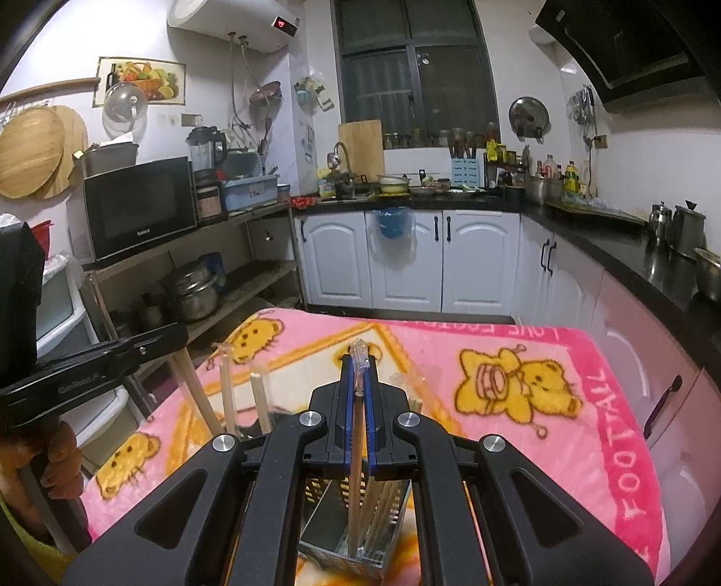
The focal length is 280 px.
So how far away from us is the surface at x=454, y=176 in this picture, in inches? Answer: 64.8 in.
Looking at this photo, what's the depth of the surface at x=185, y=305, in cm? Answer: 94.3 cm.
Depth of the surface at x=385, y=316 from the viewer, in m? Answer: 1.679 m.
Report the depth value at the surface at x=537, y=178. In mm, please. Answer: 1088 mm.
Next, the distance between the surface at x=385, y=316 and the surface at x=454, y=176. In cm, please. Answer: 103.8 cm.
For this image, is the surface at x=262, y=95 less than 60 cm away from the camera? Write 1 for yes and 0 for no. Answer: 0
